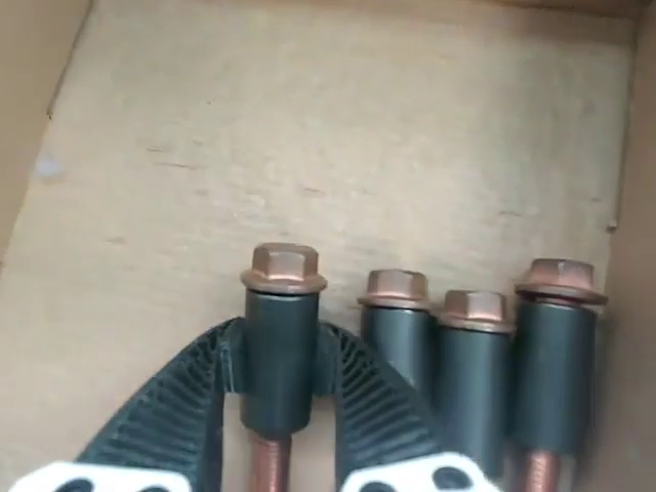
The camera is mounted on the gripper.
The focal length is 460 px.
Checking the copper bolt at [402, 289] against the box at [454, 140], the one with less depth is the copper bolt.
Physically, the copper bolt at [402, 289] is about 0.6 in in length.
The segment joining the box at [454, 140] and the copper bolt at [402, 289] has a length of 2.3 in.
